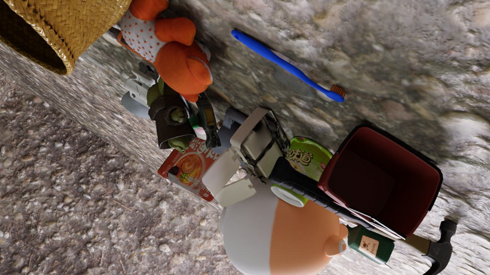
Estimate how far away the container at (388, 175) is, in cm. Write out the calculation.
Endpoints: (335, 151), (430, 210)
True span ≈ 15.5 cm
Span in pixels = sqrt((430 - 335)^2 + (210 - 151)^2) = 112 px
Focal length ≈ 350 px
Distance from the camera = focal length * true span / span in pixels = 350 * 15.5 / 112 = 48.4 cm
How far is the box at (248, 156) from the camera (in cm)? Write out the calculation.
Endpoints: (276, 119), (217, 202)
True span ≈ 19.5 cm
Span in pixels = sqrt((276 - 217)^2 + (202 - 119)^2) = 102 px
Distance from the camera = focal length * true span / span in pixels = 350 * 19.5 / 102 = 66.9 cm
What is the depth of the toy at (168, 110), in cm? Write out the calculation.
Endpoints: (159, 77), (183, 151)
True span ≈ 16.2 cm
Span in pixels = sqrt((183 - 159)^2 + (151 - 77)^2) = 78 px
Distance from the camera = focal length * true span / span in pixels = 350 * 16.2 / 78 = 72.7 cm
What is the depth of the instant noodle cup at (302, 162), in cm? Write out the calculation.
Endpoints: (315, 141), (283, 200)
True span ≈ 12.9 cm
Span in pixels = sqrt((315 - 283)^2 + (200 - 141)^2) = 67 px
Distance from the camera = focal length * true span / span in pixels = 350 * 12.9 / 67 = 67.4 cm
